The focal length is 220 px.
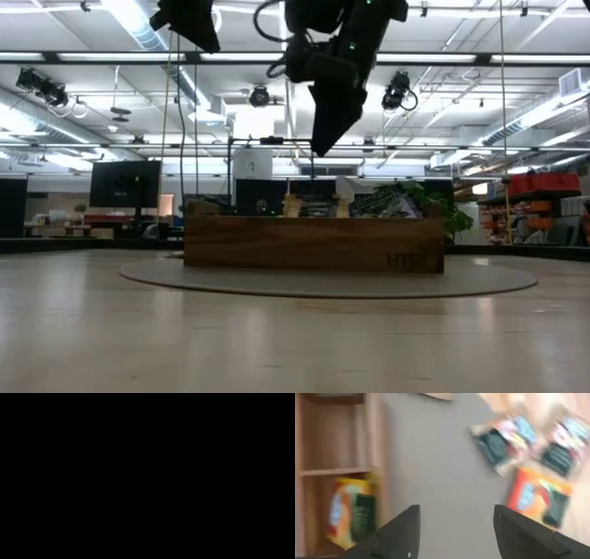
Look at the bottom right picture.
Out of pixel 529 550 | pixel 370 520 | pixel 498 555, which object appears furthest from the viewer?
pixel 498 555

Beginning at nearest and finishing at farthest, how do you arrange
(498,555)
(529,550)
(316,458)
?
(529,550), (316,458), (498,555)

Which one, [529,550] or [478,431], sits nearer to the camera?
[529,550]

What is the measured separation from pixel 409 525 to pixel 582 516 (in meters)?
0.267

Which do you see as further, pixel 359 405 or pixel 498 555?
pixel 498 555

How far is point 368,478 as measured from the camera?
0.198 m

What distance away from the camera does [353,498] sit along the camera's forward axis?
0.194 m

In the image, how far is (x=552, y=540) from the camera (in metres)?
0.069

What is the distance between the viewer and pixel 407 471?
24.3 cm

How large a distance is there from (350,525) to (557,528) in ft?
0.757

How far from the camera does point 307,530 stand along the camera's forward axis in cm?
19.2

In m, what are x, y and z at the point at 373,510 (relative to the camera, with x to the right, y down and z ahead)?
(-0.062, 0.031, 0.193)

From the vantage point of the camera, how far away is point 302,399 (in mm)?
197

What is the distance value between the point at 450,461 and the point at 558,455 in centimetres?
13.2

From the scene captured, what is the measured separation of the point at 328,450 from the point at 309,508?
65 mm

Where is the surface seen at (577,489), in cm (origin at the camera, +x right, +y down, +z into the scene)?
(16.7, 1.7, 26.7)

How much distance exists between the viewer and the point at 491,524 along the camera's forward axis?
25.2 centimetres

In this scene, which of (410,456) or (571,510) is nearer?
(410,456)

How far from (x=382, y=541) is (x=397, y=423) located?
0.199 m

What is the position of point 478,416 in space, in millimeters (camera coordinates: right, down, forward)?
(43, -70, 255)

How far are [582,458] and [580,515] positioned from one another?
7.0 cm

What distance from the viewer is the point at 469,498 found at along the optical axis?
0.822 ft

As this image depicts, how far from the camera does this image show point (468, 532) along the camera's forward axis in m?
0.249
